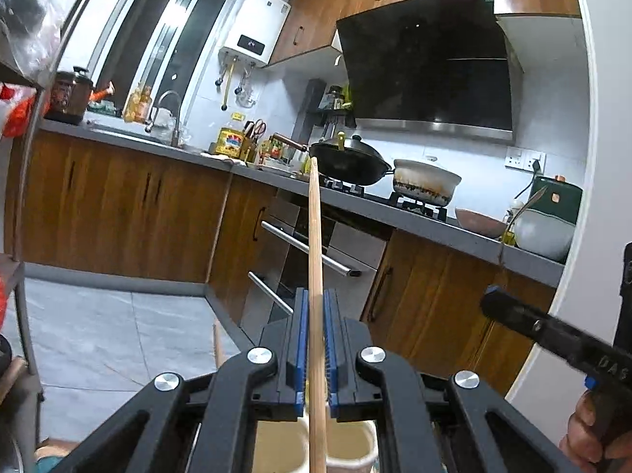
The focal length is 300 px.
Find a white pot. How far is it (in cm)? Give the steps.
Position in the image: (423, 185)
Edges: (417, 200), (429, 164)
Apparent size = sqrt((429 - 417)^2 + (200 - 164)^2) = 38 px
Physical size: about 12.1 cm
Depth = focal length * physical size / apparent size = 300 * 12.1 / 38 = 95.5 cm
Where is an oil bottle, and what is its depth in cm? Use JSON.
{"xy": [231, 141], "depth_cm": 175.7}
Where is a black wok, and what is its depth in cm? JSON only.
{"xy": [351, 161], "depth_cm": 116.3}
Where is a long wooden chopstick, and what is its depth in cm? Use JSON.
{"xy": [316, 258], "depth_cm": 14.1}
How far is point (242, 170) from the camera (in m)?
1.384
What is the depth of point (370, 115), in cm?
147.7
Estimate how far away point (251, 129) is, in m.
1.876
